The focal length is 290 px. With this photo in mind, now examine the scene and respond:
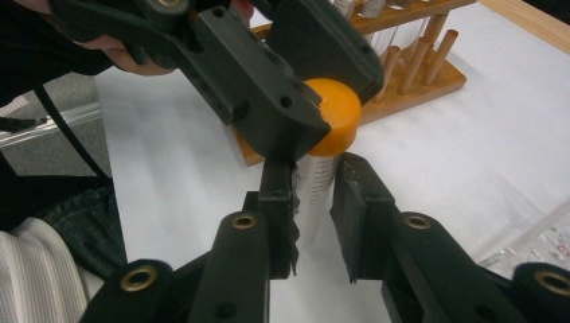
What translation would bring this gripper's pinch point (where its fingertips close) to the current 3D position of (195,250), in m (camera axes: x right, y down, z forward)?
(-0.074, 0.060, 0.103)

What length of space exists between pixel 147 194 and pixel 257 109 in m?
0.21

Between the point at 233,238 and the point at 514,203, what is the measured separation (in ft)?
0.85

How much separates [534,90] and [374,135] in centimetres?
18.7

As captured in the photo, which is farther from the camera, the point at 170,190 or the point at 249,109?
the point at 170,190

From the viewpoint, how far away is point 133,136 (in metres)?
0.28

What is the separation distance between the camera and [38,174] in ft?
3.38

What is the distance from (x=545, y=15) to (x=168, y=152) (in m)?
0.54

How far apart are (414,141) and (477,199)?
0.230ft

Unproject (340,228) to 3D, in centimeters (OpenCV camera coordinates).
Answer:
(1.8, 2.1, 9.1)

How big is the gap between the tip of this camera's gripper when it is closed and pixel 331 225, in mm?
124

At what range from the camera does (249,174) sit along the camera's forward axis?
253 millimetres

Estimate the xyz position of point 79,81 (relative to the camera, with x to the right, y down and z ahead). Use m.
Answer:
(-0.906, -0.353, 1.285)

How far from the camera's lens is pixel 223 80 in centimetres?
7.4

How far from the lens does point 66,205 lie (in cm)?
30.3

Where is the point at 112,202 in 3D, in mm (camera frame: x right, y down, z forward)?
(-184, 44, 311)

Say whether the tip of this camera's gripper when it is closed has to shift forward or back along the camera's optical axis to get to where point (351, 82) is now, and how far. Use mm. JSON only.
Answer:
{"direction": "back", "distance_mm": 26}

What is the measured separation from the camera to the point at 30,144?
3.605ft

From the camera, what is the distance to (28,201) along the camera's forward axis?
29.6 cm

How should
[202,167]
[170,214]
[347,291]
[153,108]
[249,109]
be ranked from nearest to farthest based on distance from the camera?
[249,109]
[347,291]
[170,214]
[202,167]
[153,108]

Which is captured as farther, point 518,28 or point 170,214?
point 518,28

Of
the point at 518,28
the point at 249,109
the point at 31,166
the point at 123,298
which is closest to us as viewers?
the point at 123,298

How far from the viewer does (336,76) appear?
88 mm

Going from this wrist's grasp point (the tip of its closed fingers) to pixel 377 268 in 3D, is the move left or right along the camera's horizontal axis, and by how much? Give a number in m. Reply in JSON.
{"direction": "right", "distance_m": 0.017}

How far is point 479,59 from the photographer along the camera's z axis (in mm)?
334

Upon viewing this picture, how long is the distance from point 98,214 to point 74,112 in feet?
3.65
